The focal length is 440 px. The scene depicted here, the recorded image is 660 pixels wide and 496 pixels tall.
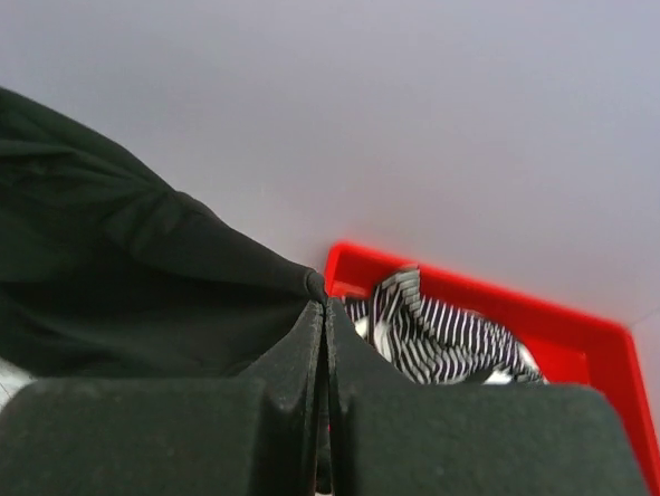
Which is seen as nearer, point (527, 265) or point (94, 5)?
point (94, 5)

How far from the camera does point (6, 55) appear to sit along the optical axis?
441 mm

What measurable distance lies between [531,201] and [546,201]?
0.016 m

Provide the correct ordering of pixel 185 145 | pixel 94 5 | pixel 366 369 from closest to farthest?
pixel 366 369 < pixel 94 5 < pixel 185 145

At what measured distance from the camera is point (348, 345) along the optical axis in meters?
0.099

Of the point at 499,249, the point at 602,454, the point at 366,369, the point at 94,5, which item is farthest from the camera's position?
the point at 499,249

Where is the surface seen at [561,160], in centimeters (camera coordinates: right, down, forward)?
(22.5, -8.5, 42.6)

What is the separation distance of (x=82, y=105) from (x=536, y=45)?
454mm

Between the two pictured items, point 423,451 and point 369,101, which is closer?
point 423,451

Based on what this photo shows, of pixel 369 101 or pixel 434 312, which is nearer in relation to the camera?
pixel 369 101

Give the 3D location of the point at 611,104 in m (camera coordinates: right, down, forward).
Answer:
(0.241, -0.123, 0.373)

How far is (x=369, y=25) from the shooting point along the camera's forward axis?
1.175 feet

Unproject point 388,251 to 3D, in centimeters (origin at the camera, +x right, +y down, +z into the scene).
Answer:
(7.7, 0.5, 58.2)

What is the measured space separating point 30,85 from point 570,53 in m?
0.527

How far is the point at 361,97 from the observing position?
0.411 metres

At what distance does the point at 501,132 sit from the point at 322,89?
17.4 centimetres

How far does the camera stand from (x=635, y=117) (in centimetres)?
37.8

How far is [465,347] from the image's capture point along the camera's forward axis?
1.707 ft

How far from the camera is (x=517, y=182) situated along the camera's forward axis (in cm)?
45.7

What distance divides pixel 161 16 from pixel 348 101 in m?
0.181

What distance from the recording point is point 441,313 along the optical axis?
559 millimetres

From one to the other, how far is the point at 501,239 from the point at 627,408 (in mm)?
281

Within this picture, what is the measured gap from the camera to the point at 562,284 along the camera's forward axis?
1.882 ft
